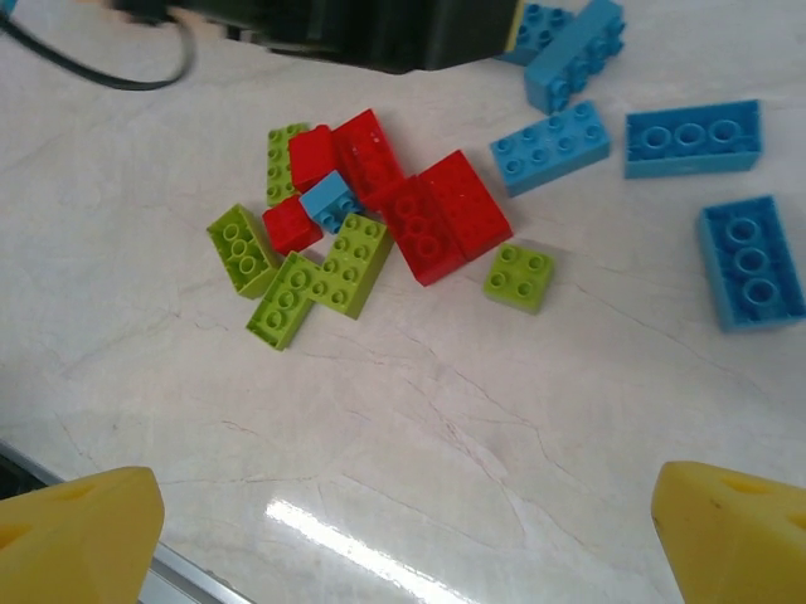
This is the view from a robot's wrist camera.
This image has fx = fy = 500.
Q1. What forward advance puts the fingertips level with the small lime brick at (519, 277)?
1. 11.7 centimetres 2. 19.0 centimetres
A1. 2

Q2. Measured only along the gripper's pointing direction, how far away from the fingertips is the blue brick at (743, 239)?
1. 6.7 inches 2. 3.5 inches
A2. 1

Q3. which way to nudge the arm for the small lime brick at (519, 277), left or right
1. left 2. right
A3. 2

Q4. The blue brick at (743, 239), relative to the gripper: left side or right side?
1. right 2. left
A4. 1

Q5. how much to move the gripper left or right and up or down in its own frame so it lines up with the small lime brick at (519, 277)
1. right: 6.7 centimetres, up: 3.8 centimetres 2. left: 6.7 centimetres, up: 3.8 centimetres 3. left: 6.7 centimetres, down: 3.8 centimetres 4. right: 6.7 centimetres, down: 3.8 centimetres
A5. 4

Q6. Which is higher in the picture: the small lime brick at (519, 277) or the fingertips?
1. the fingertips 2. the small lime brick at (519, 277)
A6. 2

